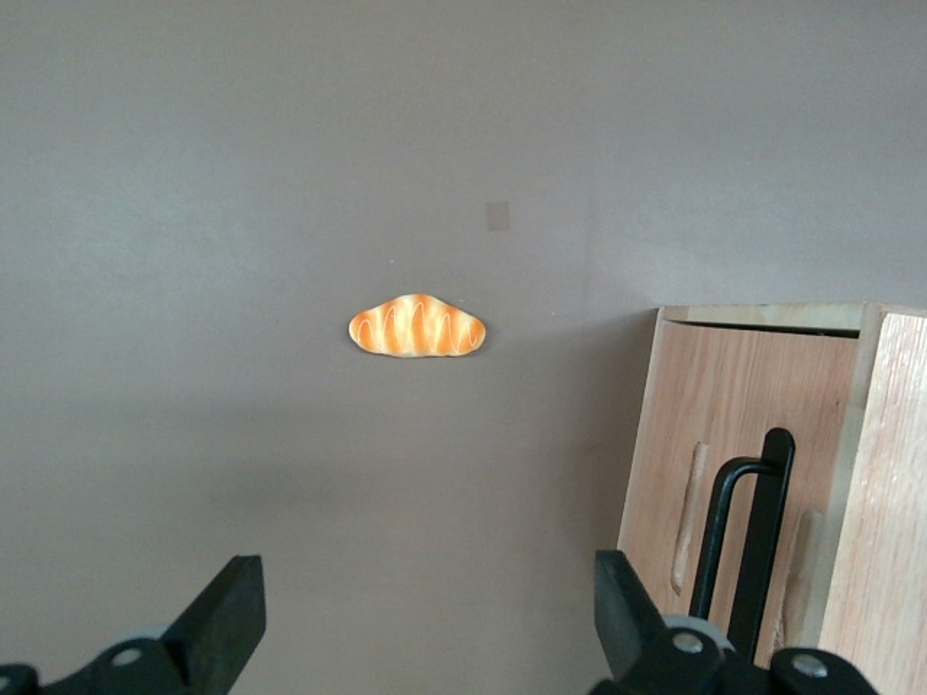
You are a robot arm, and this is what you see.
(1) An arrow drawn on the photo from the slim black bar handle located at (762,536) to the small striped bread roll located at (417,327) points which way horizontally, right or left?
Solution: left
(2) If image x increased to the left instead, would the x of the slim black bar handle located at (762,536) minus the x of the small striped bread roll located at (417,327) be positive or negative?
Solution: negative
